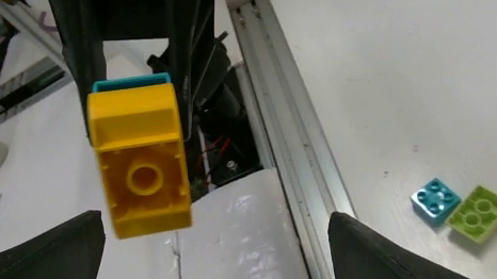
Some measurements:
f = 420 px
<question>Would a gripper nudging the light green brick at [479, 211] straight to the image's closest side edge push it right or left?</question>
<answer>right</answer>
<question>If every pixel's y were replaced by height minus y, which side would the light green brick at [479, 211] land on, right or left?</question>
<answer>right</answer>
